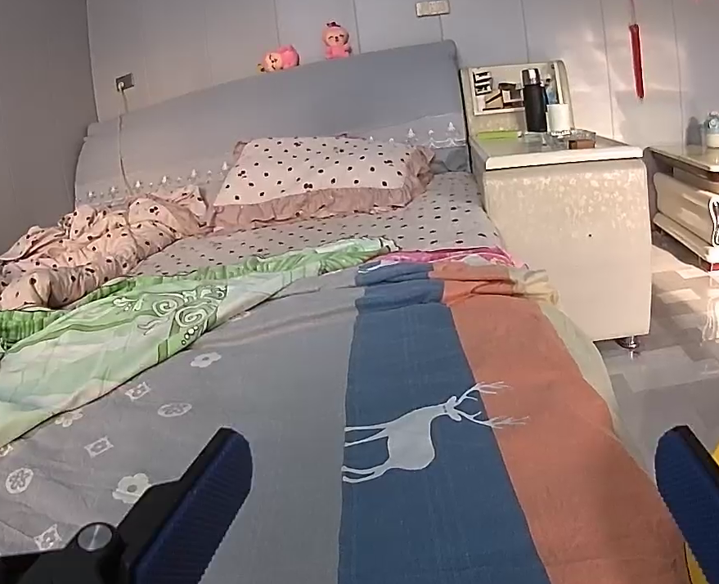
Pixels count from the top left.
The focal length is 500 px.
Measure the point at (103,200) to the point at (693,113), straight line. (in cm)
approximately 302.2 centimetres

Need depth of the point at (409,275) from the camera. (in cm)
approximately 77.8 centimetres

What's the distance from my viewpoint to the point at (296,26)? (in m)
approximately 2.242 metres

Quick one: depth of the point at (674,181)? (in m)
approximately 1.956 metres

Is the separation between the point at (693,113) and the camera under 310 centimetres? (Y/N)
Y

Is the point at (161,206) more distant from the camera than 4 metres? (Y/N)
N

